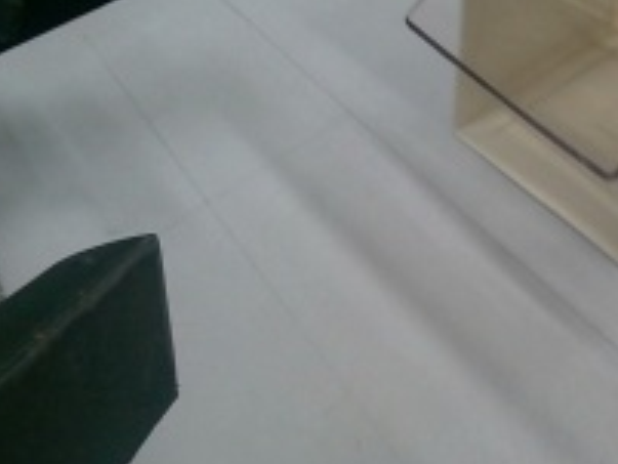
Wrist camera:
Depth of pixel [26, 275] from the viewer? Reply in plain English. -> In camera coordinates, pixel [26, 275] has a depth of 374 millimetres.
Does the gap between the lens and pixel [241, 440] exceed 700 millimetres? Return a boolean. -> false
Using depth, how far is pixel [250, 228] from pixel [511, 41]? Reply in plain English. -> The 3D distance between pixel [250, 228] and pixel [511, 41] comes to 159 millimetres.
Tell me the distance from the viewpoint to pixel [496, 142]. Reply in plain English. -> Relative to the camera, pixel [496, 142] sits at a depth of 328 millimetres.
